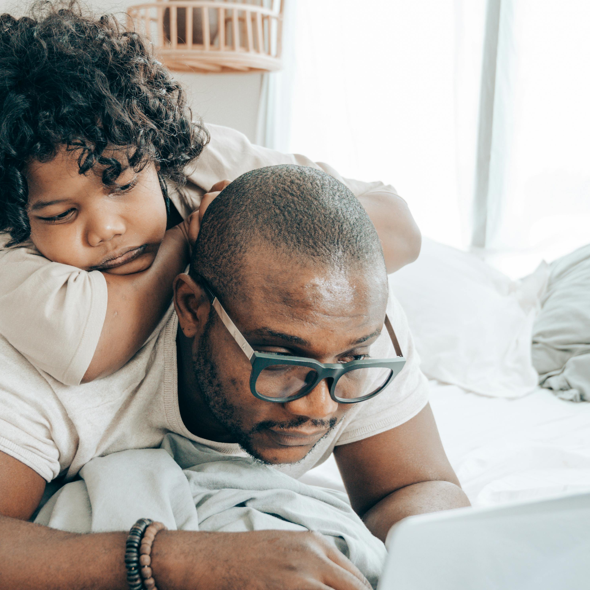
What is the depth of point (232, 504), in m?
0.956
